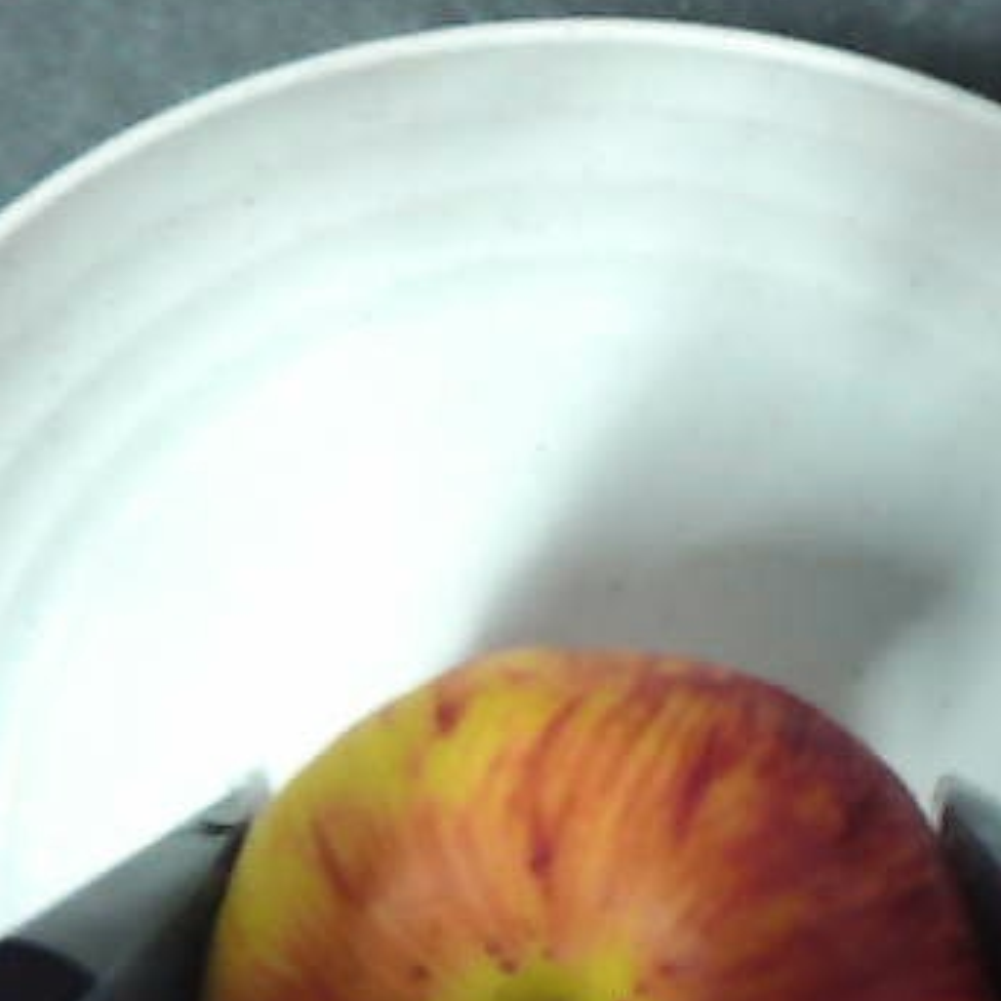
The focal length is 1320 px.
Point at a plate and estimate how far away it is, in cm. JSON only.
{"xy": [762, 355], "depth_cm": 15.1}
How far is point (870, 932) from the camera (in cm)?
9.5
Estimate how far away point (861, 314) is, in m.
0.145
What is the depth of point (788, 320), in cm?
14.8
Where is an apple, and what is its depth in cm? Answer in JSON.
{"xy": [592, 905], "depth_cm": 9.3}
